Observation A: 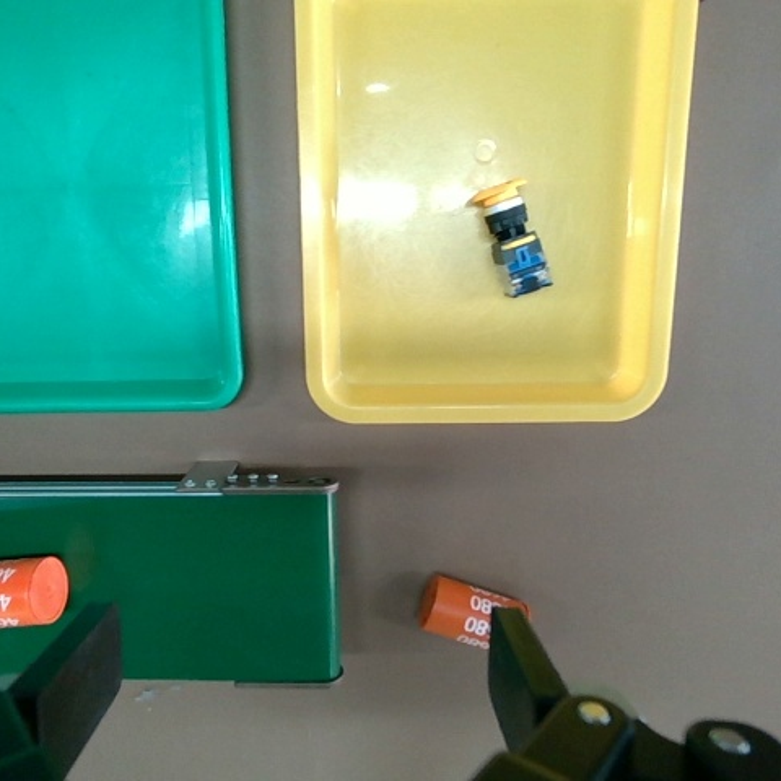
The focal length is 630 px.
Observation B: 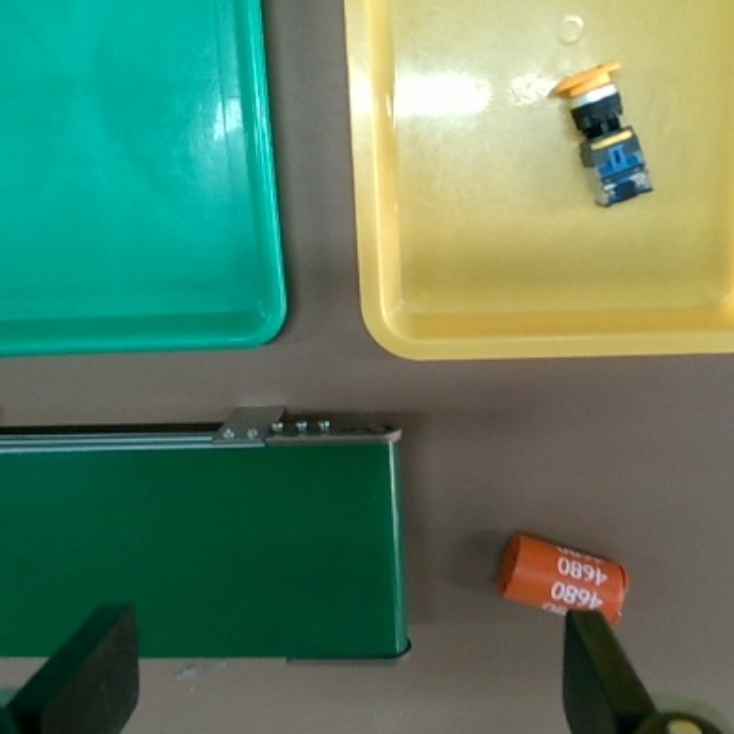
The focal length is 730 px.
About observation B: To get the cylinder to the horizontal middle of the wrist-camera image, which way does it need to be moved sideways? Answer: Left
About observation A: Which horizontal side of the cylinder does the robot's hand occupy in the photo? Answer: Right
